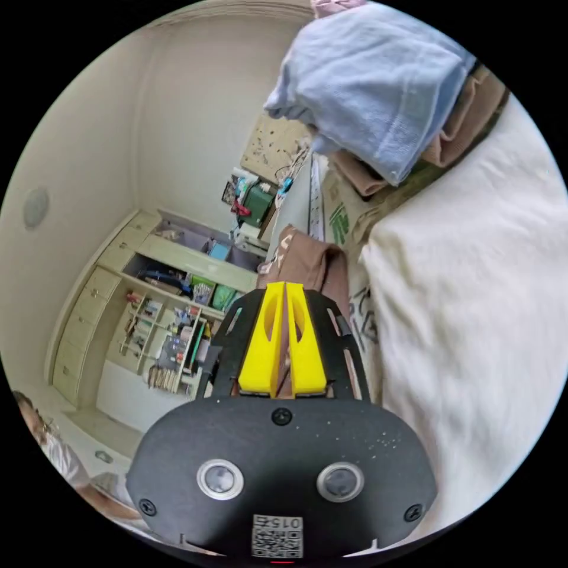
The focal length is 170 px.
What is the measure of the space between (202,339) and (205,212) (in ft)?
7.626

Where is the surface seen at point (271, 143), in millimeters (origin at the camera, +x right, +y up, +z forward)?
(-136, 1894, 1713)

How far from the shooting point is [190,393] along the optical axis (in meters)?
2.028

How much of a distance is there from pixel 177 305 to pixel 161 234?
154.7 cm

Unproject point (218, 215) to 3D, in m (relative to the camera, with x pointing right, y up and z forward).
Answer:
(-1.188, 1.375, 2.839)

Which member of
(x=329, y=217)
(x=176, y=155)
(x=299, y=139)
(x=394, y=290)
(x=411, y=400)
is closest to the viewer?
(x=411, y=400)

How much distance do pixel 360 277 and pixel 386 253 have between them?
10.1 centimetres

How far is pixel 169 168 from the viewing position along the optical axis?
2.066 meters

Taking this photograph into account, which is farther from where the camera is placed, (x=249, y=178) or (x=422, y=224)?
(x=249, y=178)

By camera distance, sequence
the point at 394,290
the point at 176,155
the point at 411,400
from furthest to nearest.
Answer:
1. the point at 176,155
2. the point at 394,290
3. the point at 411,400

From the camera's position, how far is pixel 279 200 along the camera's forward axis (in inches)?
69.21

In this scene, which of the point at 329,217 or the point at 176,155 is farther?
the point at 176,155

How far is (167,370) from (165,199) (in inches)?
119.95

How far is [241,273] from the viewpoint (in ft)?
10.515

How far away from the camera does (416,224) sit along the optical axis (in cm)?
11.8

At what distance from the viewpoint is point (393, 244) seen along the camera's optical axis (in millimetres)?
140

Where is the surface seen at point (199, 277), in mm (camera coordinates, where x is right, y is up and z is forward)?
(-1486, 209, 2790)

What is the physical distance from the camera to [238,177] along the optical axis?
2.145 meters

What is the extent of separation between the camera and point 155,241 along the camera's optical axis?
265.3 centimetres

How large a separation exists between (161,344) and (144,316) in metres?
0.607

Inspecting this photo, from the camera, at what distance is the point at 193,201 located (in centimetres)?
261.4

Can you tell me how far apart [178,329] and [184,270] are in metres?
1.050

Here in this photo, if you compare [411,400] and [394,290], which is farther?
[394,290]
